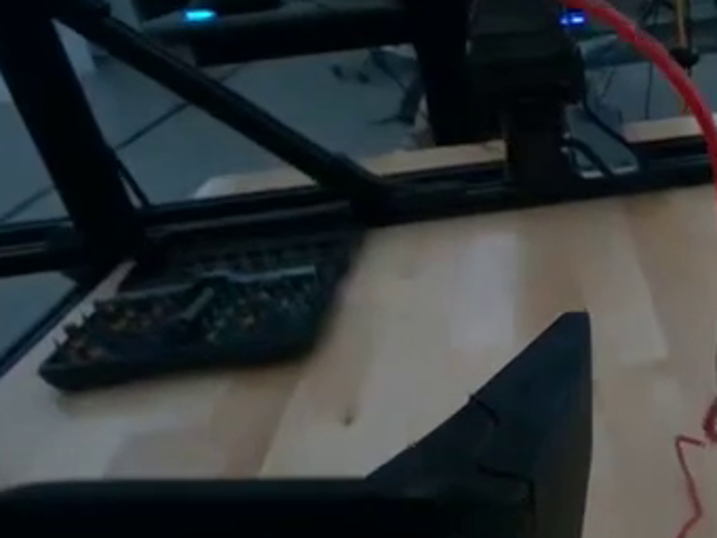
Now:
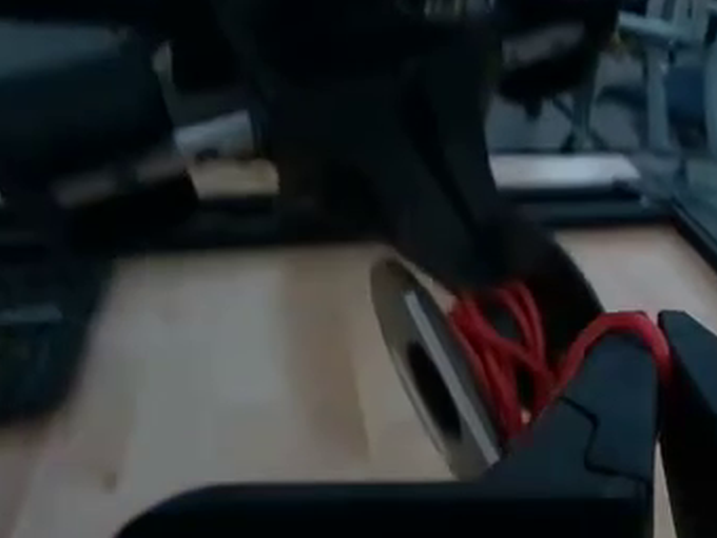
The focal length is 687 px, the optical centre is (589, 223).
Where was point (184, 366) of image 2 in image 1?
[419, 315]
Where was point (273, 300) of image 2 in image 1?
[508, 255]
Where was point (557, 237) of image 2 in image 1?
out of view
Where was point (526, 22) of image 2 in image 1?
moved
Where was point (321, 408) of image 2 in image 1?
hidden
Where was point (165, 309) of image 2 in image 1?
[406, 268]
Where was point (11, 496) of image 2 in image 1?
[269, 427]
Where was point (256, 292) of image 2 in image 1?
[487, 249]
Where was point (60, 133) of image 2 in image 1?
moved
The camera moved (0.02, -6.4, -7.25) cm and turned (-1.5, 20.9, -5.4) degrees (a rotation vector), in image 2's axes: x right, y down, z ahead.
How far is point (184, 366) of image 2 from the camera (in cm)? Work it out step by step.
Same point in image 1: (419, 315)
Lens distortion: small
Without the rotation = (419, 315) rotated by (1.5, -20.9, 5.4) degrees = (104, 279)
Parallax in y = 279 - 366 = -87 px
Pixels from centre = 279 - 223 = 56 px
Depth = (focal length * move down - pixels from centre * move ahead) / parallax = (687 * (-6.4) - 56 * (-7.25)) / (-87) = (-4396.8 - (-406)) / (-87) = -3990.8 / (-87) = 45.9 cm
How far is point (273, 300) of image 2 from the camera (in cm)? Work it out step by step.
Same point in image 1: (508, 255)
Lens distortion: small
Without the rotation = (508, 255) rotated by (1.5, -20.9, 5.4) degrees = (228, 218)
Parallax in y = 218 - 300 = -82 px
Pixels from centre = 218 - 223 = -5 px
Depth = (focal length * move down - pixels from centre * move ahead) / parallax = (687 * (-6.4) - (-5) * (-7.25)) / (-82) = (-4396.8 - 36.25) / (-82) = -4433.05 / (-82) = 54.1 cm
